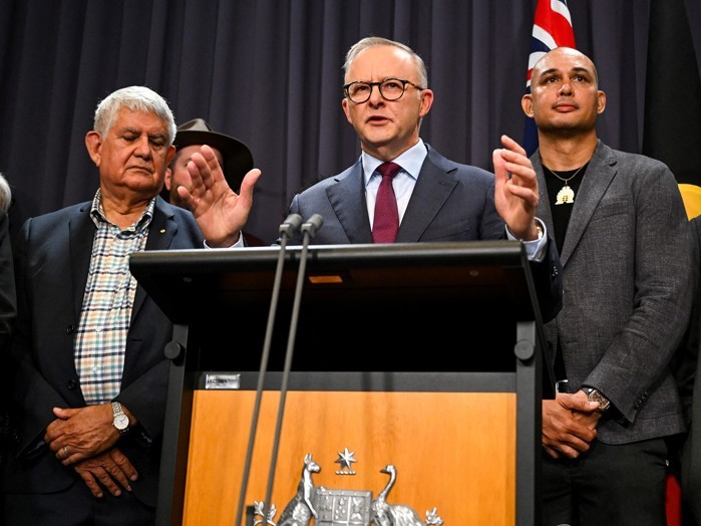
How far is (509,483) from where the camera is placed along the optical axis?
1.41 m

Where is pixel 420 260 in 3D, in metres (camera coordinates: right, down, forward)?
(0.10, 0.00, 1.40)

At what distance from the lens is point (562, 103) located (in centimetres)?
296

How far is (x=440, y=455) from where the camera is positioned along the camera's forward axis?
1.45 m

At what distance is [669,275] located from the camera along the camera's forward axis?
2587 mm

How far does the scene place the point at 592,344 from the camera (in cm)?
256

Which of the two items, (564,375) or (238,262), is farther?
(564,375)

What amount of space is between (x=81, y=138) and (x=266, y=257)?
3.16 m

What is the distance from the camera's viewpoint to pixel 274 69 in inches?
168

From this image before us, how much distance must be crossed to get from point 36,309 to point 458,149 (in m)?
2.00

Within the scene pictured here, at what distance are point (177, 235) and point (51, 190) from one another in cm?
179

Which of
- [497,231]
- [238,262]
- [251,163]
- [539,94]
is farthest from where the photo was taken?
[251,163]

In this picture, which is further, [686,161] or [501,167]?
[686,161]

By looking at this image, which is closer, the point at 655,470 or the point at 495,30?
the point at 655,470

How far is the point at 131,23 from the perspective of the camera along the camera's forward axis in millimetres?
4469

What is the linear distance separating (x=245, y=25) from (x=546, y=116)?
189 centimetres

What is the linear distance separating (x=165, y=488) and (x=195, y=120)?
105 inches

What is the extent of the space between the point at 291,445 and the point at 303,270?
0.35 m

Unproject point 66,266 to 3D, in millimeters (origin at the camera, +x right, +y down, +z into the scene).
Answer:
(-810, 10, 2714)

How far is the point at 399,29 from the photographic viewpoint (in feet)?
13.6

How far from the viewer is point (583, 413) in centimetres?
242

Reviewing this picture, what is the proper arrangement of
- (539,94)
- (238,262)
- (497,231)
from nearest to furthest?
(238,262) < (497,231) < (539,94)

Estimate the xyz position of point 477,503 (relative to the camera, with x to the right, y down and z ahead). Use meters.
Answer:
(0.19, 0.36, 1.42)
